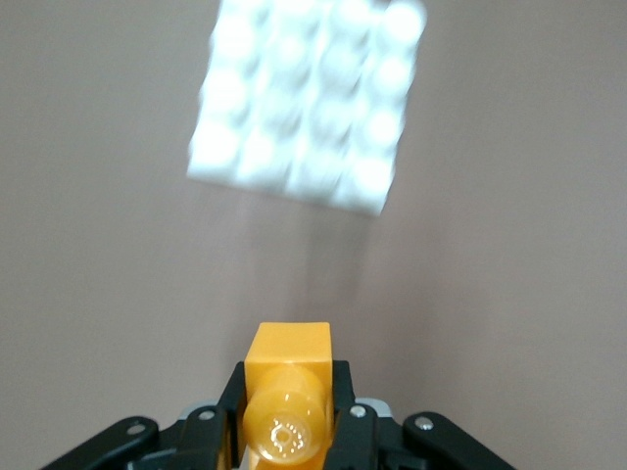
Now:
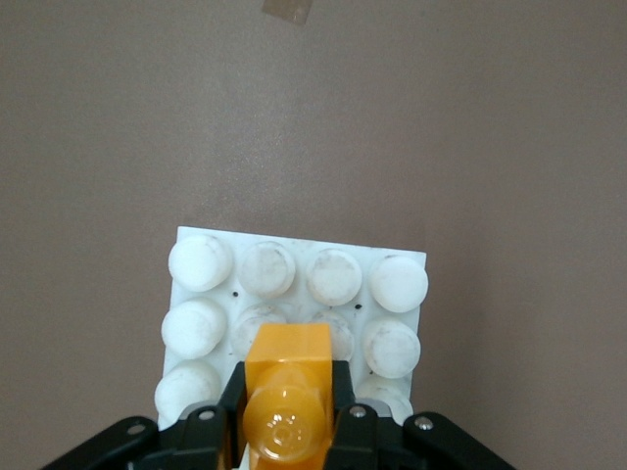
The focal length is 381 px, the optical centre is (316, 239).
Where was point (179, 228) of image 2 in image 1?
out of view
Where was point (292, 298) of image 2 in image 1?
[313, 38]
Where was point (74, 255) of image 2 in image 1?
out of view
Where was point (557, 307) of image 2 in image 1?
[517, 90]
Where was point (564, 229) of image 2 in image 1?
[529, 28]
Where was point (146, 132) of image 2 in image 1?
out of view
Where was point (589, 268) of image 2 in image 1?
[545, 63]
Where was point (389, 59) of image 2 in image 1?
out of view
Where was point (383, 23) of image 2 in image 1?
out of view
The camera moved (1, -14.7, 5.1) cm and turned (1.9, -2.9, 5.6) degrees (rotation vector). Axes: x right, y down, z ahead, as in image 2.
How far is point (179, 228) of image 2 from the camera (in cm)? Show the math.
Same point in image 1: out of view, so can't triangulate
Estimated depth ≈ 19.5 cm
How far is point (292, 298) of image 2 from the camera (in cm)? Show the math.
Same point in image 1: (313, 38)
Lens distortion: small
Corrected for the turn = (313, 38) rotated by (-1.9, 2.9, -5.6) degrees = (313, 54)
Shift in y = 54 - 298 = -244 px
Pixels from centre = 54 - 239 = -185 px
Depth = (focal length × move down - pixels from centre × move ahead) / shift = (381 × (-14.7) - (-185) × 5.1) / (-244) = (-5600.7 - (-943.5)) / (-244) = -4657.2 / (-244) = 19.1 cm
